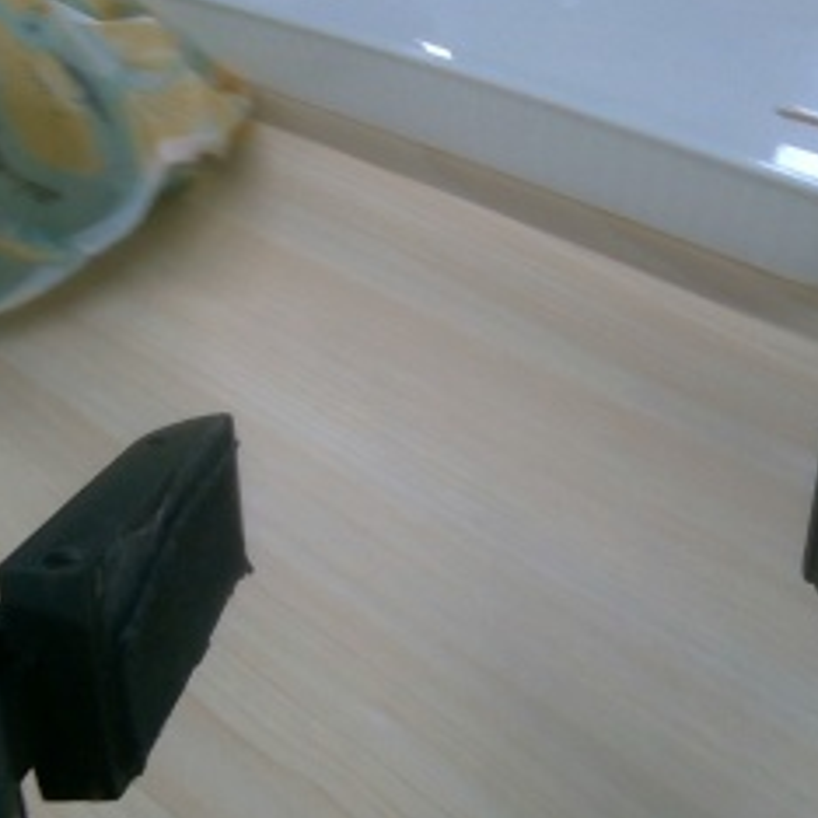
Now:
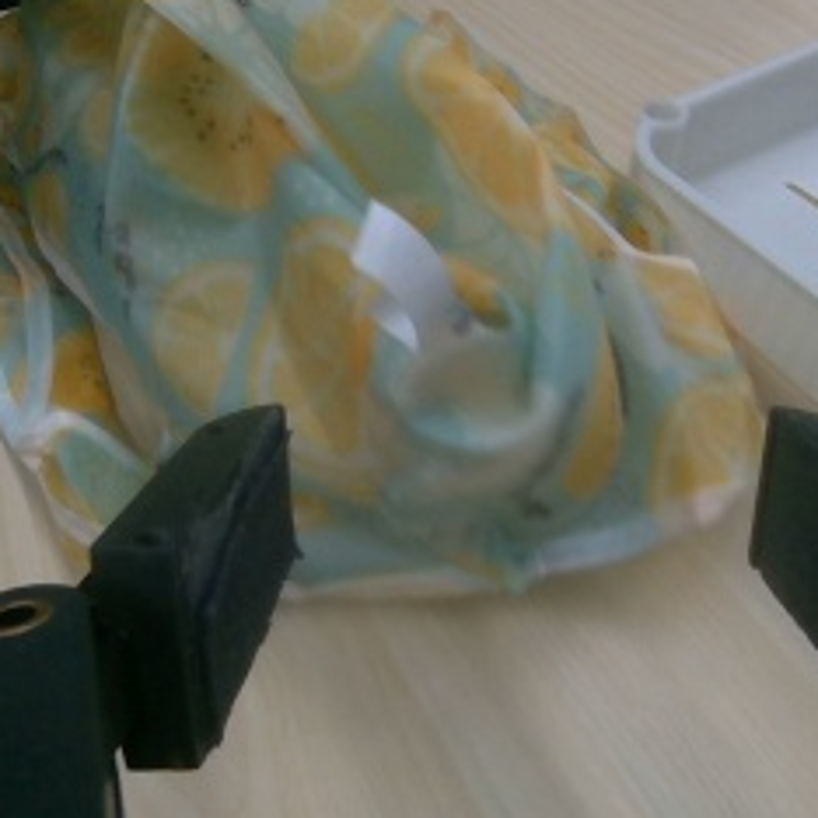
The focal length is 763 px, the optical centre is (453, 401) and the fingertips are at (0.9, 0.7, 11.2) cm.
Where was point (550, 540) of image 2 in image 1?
[83, 227]
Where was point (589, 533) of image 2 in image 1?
[114, 214]
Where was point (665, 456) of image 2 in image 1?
[133, 128]
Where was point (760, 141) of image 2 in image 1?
out of view
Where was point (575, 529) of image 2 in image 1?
[103, 215]
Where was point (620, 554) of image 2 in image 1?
[143, 219]
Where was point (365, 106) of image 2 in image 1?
out of view
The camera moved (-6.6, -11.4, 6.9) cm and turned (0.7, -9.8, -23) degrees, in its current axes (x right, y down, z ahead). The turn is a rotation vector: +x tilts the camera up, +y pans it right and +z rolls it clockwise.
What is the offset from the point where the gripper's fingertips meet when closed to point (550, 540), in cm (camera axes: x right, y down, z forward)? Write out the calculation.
Same point in image 1: (83, 227)
Lens distortion: small
Without the rotation = (83, 227) rotated by (-0.7, 9.8, 23) degrees = (318, 148)
Disparity in y = 148 − 540 = -392 px
Pixels from centre = 148 − 401 = -253 px
Depth = (focal length × move down − pixels from centre × move ahead) / disparity = (763 × (-11.4) − (-253) × 6.9) / (-392) = (-8698.2 − (-1745.7)) / (-392) = -6952.5 / (-392) = 17.7 cm
Right of the camera = (x − centre x) × depth / focal length = (550 − 453) × 17.7 / 763 = 2.3 cm
Down from the camera = (y − centre y) × depth / focal length = (540 − 401) × 17.7 / 763 = 3.2 cm
Offset = (right, down, depth) − fingertips = (2.3, 3.2, 17.7) − (0.9, 0.7, 11.2) = (1.4, 2.5, 6.5) cm
If I closed now, would that point be between the fingertips? no
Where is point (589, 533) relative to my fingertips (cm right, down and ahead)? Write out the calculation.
Same point in image 1: (114, 214)
Lens distortion: small
Without the rotation = (114, 214) rotated by (-0.7, 9.8, 23) degrees = (349, 146)
Disparity in y = 146 − 533 = -387 px
Pixels from centre = 146 − 401 = -255 px
Depth = (focal length × move down − pixels from centre × move ahead) / disparity = (763 × (-11.4) − (-255) × 6.9) / (-387) = (-8698.2 − (-1759.5)) / (-387) = -6938.7 / (-387) = 17.9 cm
Right of the camera = (x − centre x) × depth / focal length = (589 − 453) × 17.9 / 763 = 3.2 cm
Down from the camera = (y − centre y) × depth / focal length = (533 − 401) × 17.9 / 763 = 3.1 cm
Offset = (right, down, depth) − fingertips = (3.2, 3.1, 17.9) − (0.9, 0.7, 11.2) = (2.3, 2.4, 6.7) cm
If I closed now, would that point be between the fingertips? no
